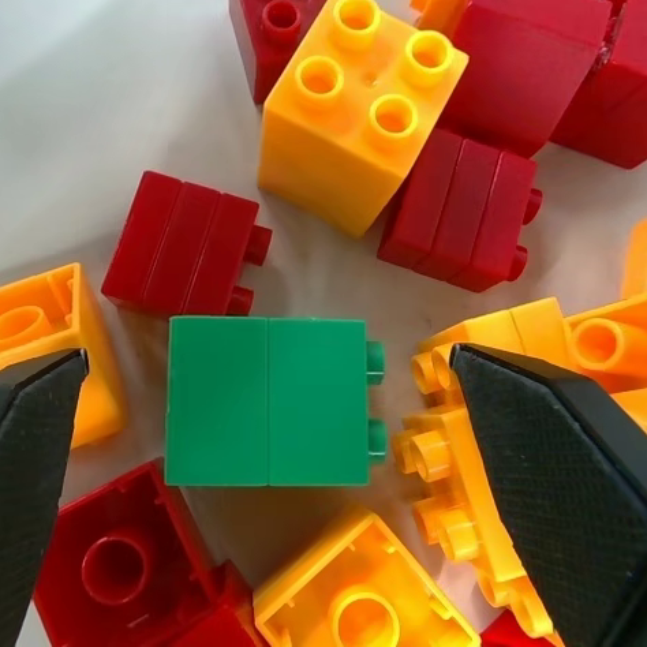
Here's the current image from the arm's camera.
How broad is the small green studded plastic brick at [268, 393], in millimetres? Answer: 37mm
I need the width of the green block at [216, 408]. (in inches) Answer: 0.7in
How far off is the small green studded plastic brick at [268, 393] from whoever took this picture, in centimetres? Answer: 10.1cm
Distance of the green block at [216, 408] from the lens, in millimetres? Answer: 100mm
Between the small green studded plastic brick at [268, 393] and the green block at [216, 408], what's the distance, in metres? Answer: 0.010m
